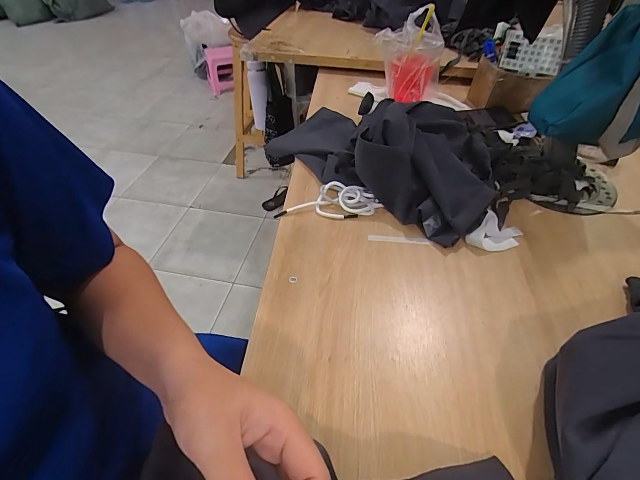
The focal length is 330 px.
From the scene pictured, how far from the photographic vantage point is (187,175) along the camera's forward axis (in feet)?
6.352

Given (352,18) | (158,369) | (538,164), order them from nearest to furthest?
(158,369)
(538,164)
(352,18)

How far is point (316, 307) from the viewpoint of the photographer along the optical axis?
0.435 meters

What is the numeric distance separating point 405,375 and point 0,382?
34.0cm

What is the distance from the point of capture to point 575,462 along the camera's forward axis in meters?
0.250

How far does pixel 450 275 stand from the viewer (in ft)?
1.527

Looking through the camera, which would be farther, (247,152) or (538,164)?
(247,152)

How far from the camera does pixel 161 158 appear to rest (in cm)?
204.9

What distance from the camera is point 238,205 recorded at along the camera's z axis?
174.9 centimetres

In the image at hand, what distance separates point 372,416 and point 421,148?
0.388 metres

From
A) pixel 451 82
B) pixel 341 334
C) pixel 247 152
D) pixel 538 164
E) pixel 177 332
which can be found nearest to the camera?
pixel 177 332

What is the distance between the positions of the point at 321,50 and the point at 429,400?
97.7 cm

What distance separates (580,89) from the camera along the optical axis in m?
0.450

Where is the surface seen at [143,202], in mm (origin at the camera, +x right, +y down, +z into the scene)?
(-929, -198, 1765)

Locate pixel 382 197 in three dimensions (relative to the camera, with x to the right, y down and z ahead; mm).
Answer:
(105, -71, 561)

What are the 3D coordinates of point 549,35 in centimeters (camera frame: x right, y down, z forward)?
(47.4, -42.1, 68.3)

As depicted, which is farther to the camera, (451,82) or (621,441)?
(451,82)

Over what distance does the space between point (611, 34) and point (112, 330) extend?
0.645 meters

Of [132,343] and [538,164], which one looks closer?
[132,343]

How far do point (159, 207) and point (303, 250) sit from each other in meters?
1.519

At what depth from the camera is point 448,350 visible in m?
0.395

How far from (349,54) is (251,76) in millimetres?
447

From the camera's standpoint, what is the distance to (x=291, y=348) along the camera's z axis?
394 mm
